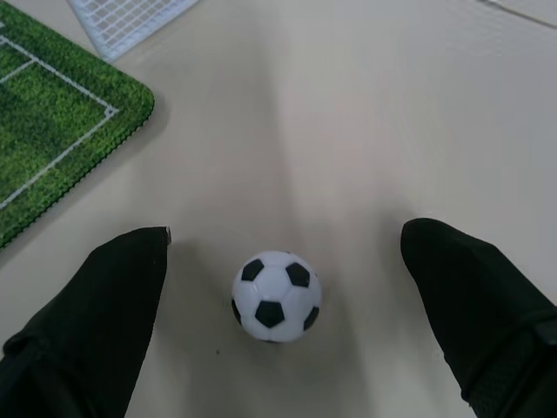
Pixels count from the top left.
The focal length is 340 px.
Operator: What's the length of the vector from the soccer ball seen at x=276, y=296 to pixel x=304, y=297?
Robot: 7 millimetres.
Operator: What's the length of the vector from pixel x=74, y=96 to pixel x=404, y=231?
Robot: 122 millimetres.
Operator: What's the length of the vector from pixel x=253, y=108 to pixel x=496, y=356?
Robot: 108 millimetres.
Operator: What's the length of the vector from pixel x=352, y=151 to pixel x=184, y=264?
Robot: 70 millimetres.
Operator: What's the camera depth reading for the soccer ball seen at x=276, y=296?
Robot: 82 millimetres.
